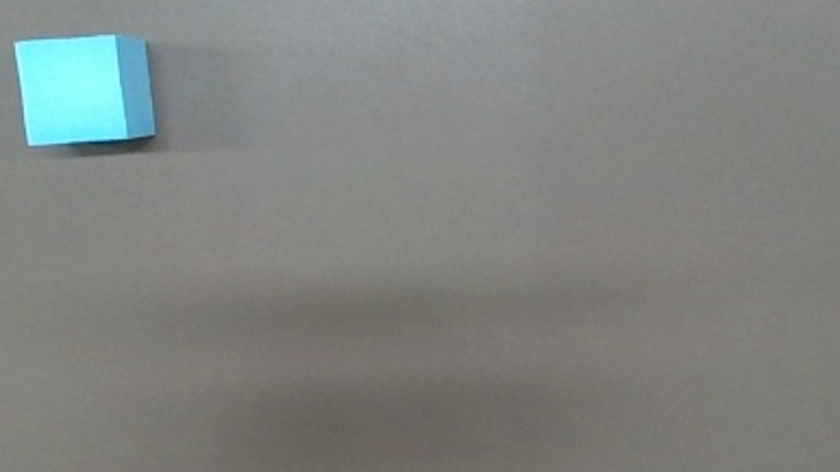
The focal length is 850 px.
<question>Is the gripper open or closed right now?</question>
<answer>I can't tell, because no part of the gripper is visible in the photo.</answer>
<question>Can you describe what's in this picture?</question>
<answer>A light blue block sits near the top-left corner of a plain grey-brown surface, with soft shadows across the otherwise empty area.</answer>
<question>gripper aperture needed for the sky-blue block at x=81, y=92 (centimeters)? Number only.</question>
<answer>7.7</answer>
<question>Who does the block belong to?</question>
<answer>I can't tell from the photo who owns the block.</answer>
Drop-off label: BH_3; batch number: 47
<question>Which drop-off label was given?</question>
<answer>The drop-off label is BH_3.</answer>
